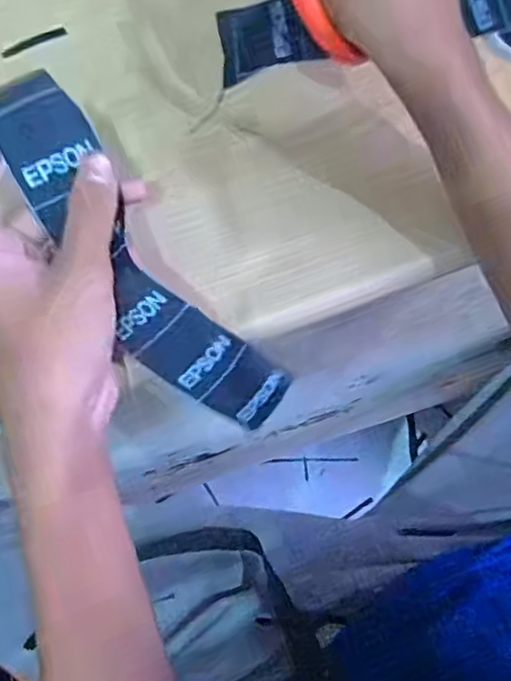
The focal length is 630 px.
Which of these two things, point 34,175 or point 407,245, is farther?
point 407,245

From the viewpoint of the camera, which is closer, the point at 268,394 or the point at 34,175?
the point at 34,175

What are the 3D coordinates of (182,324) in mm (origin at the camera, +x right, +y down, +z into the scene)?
(-32, -7, 297)

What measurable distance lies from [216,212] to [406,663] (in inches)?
13.16

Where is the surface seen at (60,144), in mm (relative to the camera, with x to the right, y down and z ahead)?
(-84, -86, 295)

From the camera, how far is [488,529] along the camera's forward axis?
0.47 m

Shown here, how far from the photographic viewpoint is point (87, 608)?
283 millimetres

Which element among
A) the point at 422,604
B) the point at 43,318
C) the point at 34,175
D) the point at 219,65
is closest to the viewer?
the point at 43,318

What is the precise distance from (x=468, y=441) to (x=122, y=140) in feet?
1.29

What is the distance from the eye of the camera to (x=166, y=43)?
0.38 metres

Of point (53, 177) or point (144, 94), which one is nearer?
point (53, 177)

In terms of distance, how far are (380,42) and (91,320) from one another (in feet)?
0.56

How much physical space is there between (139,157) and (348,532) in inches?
13.47

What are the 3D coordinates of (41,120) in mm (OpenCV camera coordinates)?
(-91, -95, 292)

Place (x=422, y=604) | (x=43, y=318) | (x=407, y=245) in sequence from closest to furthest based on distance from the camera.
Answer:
1. (x=43, y=318)
2. (x=407, y=245)
3. (x=422, y=604)

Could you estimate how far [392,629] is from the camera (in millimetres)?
449

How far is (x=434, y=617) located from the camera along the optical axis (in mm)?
442

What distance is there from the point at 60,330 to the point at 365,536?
1.147ft

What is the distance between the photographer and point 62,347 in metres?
0.27

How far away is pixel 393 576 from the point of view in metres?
0.48

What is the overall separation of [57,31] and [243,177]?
15.0cm

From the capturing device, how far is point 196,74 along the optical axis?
372 millimetres

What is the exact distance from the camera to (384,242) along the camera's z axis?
13.04 inches
